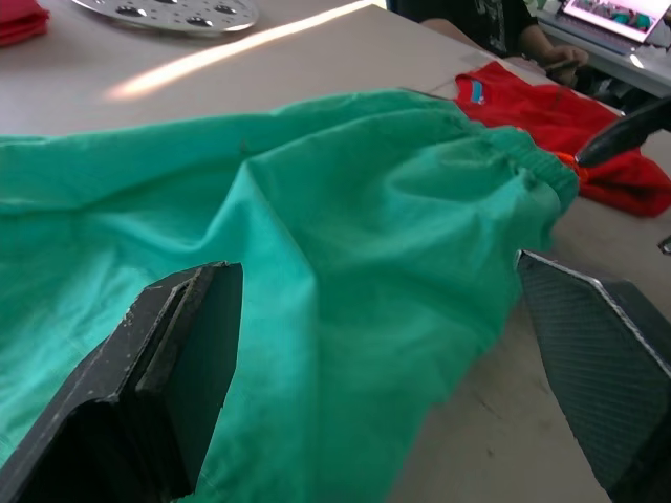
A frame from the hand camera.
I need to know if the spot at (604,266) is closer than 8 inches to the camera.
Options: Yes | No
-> No
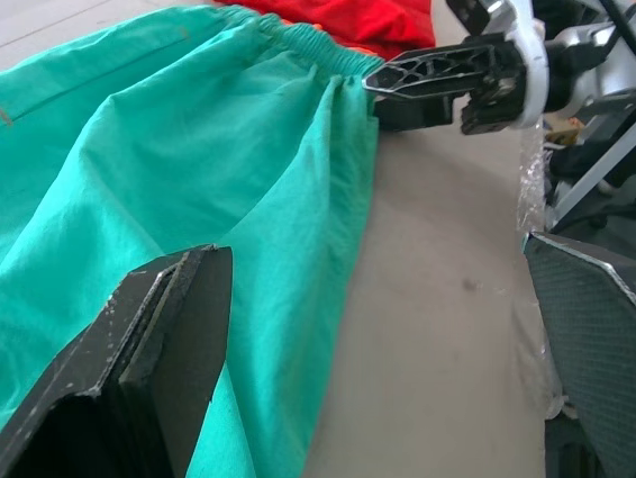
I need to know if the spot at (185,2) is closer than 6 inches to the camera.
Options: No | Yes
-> No
